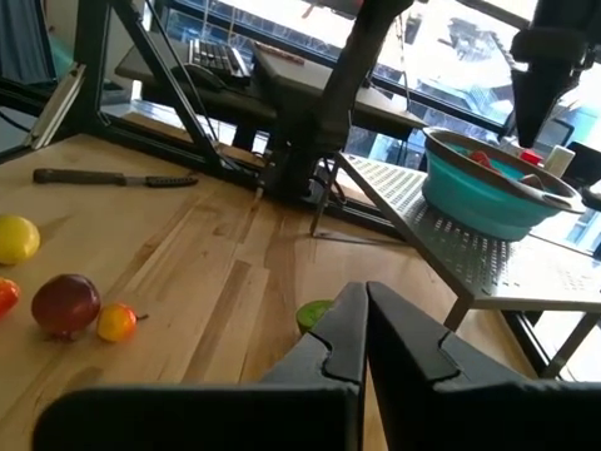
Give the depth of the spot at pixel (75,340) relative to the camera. about 34.2 centimetres
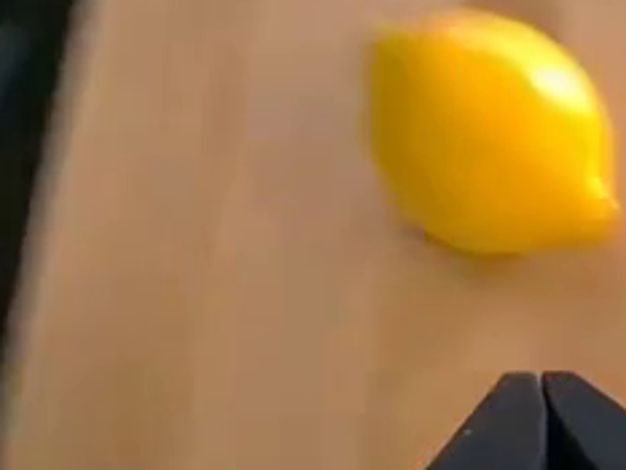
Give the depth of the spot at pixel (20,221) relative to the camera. about 24.1 centimetres
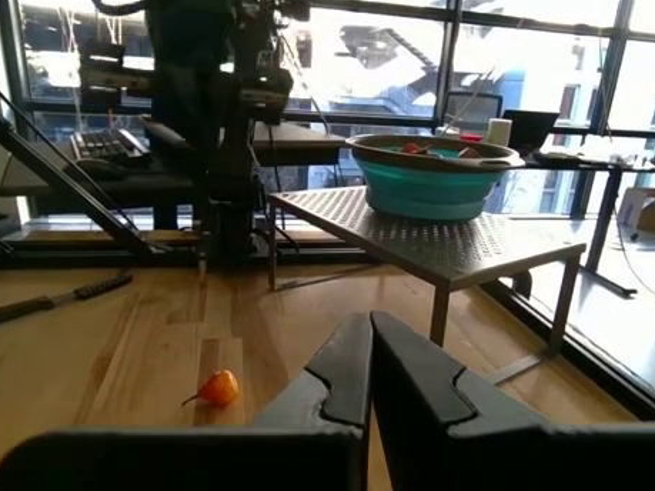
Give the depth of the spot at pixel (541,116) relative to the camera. about 263.0 centimetres
